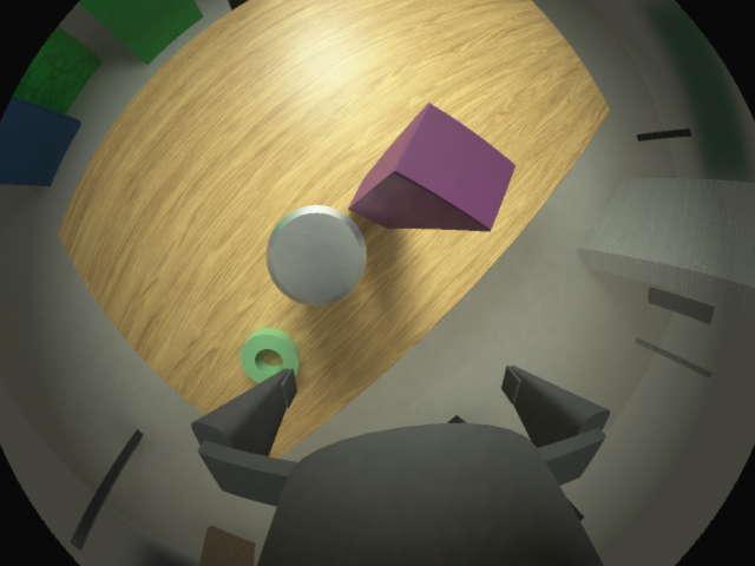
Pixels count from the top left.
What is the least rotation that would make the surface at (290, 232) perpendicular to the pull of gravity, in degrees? approx. 0 degrees
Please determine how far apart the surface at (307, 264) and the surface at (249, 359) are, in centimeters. approx. 18 cm
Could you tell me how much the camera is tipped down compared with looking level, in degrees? approx. 73 degrees
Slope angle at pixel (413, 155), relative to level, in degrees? approx. 0 degrees
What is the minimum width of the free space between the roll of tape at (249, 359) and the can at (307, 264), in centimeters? approx. 8 cm
